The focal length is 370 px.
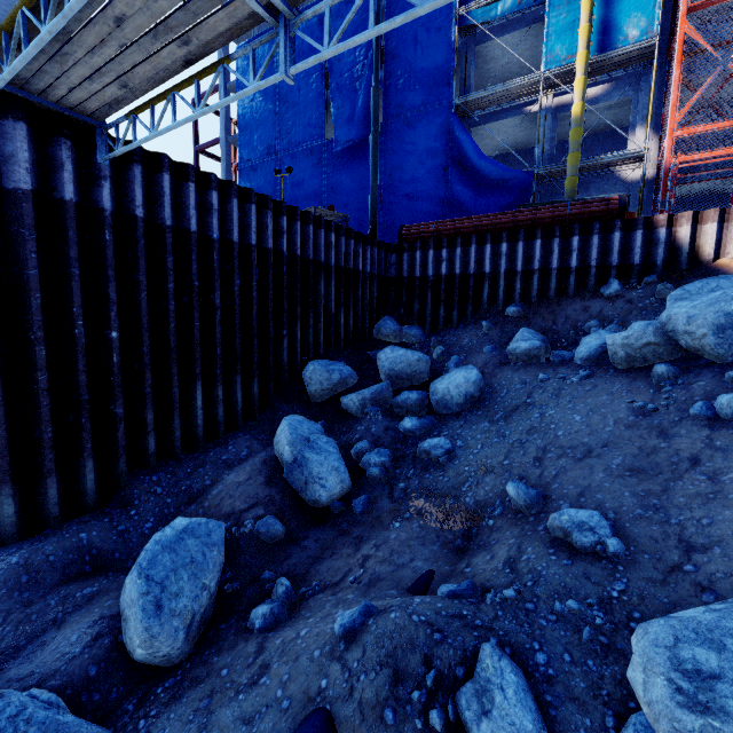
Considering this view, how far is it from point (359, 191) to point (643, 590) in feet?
72.5

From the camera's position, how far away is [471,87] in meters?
19.4

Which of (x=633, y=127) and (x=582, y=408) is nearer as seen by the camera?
(x=582, y=408)

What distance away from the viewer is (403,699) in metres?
2.75

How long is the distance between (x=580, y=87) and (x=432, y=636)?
19456 mm

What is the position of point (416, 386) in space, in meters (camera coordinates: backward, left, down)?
(-10.14, -1.38, 0.55)

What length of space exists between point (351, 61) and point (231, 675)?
26390 mm

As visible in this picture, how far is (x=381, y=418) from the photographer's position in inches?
327

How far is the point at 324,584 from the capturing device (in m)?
4.93

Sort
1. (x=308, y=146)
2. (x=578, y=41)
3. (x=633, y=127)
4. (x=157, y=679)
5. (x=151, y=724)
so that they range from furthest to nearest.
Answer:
(x=308, y=146), (x=633, y=127), (x=578, y=41), (x=157, y=679), (x=151, y=724)

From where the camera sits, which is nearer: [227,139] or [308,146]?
[308,146]

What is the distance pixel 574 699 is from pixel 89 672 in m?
4.56

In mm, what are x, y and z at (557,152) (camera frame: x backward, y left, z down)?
(-21000, -10927, -12239)

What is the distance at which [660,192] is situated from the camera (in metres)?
13.5

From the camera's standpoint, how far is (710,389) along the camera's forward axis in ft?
17.1

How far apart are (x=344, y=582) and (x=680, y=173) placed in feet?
66.3

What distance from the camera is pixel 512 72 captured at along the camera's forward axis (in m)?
21.2

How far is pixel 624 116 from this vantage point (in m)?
18.3

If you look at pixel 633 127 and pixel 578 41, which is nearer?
pixel 578 41

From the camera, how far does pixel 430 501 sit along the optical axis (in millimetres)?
5992

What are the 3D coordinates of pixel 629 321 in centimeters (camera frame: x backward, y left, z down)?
(-916, -657, -113)

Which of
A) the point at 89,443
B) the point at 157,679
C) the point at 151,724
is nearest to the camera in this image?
the point at 151,724

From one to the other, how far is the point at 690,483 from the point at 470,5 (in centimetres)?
2316
